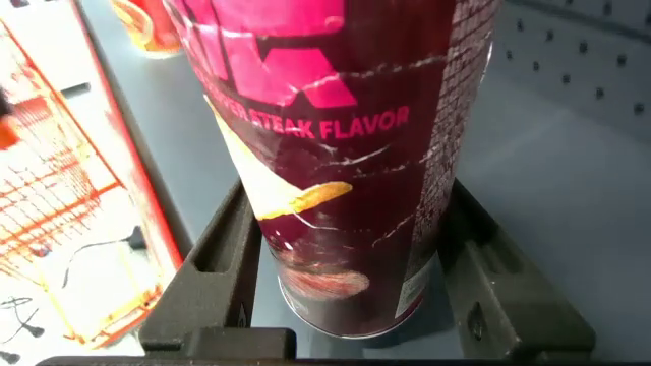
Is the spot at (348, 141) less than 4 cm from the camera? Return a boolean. False
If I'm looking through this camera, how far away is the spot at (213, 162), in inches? 10.3 in
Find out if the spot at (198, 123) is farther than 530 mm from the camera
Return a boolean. False
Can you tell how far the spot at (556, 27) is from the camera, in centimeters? 23.1 cm
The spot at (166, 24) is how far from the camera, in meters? 0.319 m
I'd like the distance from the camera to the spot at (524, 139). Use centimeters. 25.4 cm
